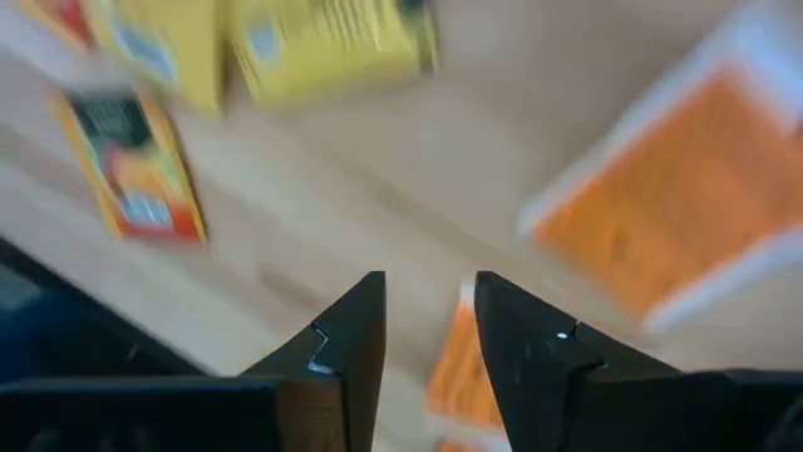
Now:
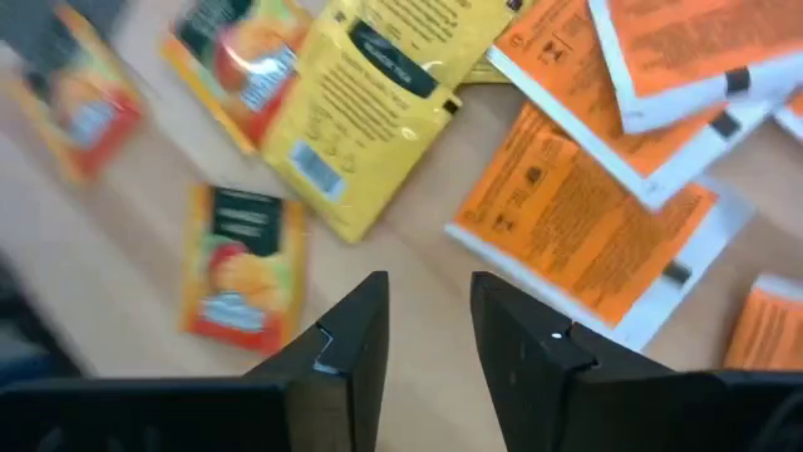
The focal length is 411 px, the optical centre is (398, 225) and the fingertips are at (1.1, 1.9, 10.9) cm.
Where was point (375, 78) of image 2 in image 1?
out of view
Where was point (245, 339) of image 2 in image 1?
[166, 233]
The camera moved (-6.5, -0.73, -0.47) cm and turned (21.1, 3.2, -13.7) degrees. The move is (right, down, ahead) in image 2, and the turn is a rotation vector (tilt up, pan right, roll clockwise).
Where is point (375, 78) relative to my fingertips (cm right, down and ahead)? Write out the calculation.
In image 1: out of view, so can't triangulate
Depth ≈ 16.2 cm
Right of the camera = (x - centre x) * depth / focal length = (375 - 398) * 16.2 / 411 = -0.9 cm
Down from the camera = (y - centre y) * depth / focal length = (78 - 225) * 16.2 / 411 = -5.8 cm
From the fingertips = (right, down, depth) - fingertips = (-0.9, -5.8, 16.2) - (1.1, 1.9, 10.9) = (-2.0, -7.7, 5.3) cm
Between the fingers? no
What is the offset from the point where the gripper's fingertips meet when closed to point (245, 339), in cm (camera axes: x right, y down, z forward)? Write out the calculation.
In image 1: (166, 233)
Lens distortion: small
With the camera's turn undone = (166, 233) rotated by (-21.1, -3.2, 13.7) degrees = (107, 328)
Parallax in x = 107 - 245 = -138 px
Pixels from centre = 107 - 398 = -291 px
Depth = (focal length * move right - pixels from centre * move ahead) / parallax = (411 * (-6.5) - (-291) * (-0.47)) / (-138) = (-2671.5 - 136.77) / (-138) = -2808.27 / (-138) = 20.3 cm
Right of the camera = (x - centre x) * depth / focal length = (245 - 398) * 20.3 / 411 = -7.6 cm
Down from the camera = (y - centre y) * depth / focal length = (339 - 225) * 20.3 / 411 = 5.6 cm
From the fingertips = (right, down, depth) - fingertips = (-7.6, 5.6, 20.3) - (1.1, 1.9, 10.9) = (-8.7, 3.7, 9.4) cm
Between the fingers? no
